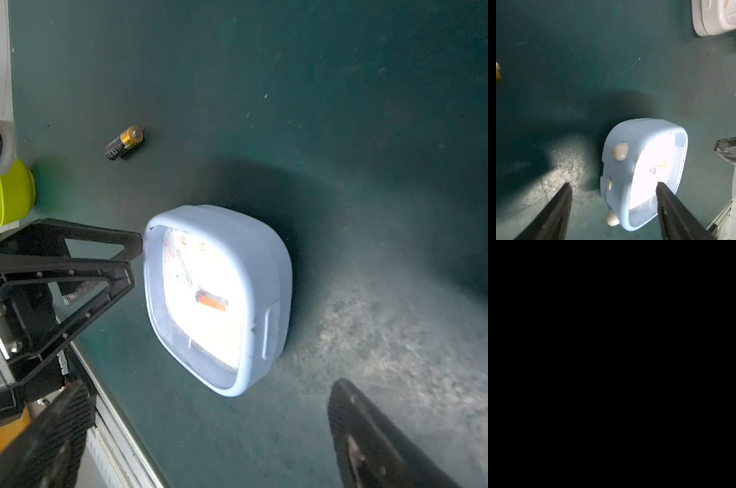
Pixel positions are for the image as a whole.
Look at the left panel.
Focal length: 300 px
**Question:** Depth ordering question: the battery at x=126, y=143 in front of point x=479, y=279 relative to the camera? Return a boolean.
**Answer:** False

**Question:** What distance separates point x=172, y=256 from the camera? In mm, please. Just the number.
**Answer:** 175

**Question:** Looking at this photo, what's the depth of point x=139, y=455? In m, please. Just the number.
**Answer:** 0.321

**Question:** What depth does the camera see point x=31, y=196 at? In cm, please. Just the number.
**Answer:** 43.5

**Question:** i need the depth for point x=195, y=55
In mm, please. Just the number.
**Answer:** 199

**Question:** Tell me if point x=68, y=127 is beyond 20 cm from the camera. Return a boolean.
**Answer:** True

